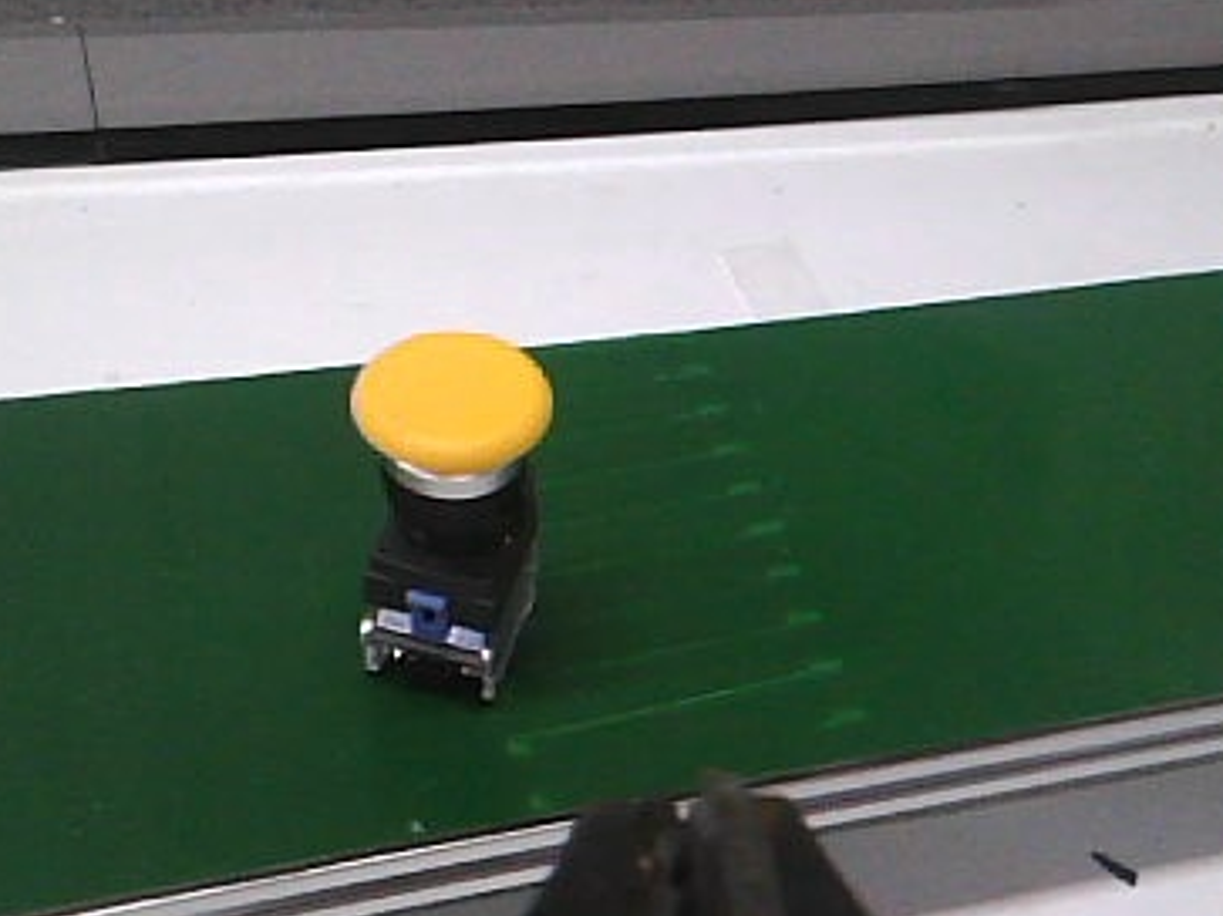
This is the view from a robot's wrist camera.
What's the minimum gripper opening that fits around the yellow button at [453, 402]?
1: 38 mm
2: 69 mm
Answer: 1
